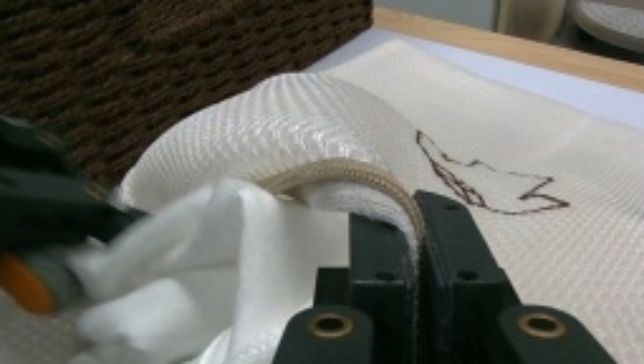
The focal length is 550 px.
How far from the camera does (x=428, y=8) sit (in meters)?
1.45

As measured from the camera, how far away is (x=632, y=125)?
32.5 cm

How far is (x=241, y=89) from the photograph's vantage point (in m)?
0.37

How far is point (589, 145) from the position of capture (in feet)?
1.01

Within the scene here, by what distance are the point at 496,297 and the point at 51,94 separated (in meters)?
0.25

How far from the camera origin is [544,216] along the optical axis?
0.25 metres

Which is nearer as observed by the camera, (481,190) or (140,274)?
(140,274)

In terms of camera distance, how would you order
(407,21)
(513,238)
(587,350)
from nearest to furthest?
(587,350), (513,238), (407,21)

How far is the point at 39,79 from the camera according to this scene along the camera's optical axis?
26.2cm

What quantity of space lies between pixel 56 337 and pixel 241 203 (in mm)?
96

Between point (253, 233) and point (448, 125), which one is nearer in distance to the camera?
point (253, 233)

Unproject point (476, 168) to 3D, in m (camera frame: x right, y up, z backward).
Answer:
(0.084, 0.008, -0.295)

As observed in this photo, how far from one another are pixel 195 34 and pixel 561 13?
5.410 ft

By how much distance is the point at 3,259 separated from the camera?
149mm

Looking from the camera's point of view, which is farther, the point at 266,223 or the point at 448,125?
the point at 448,125

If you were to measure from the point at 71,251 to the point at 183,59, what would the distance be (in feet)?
0.63

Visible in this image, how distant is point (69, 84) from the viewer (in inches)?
10.79

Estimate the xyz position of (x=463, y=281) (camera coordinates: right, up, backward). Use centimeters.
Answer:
(2.0, -1.4, -7.5)

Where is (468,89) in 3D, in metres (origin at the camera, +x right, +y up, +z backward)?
(0.099, 0.062, -0.367)

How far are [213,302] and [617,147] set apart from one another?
26.4cm

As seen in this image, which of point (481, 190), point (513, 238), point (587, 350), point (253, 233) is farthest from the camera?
point (481, 190)

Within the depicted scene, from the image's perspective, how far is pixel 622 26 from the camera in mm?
1570
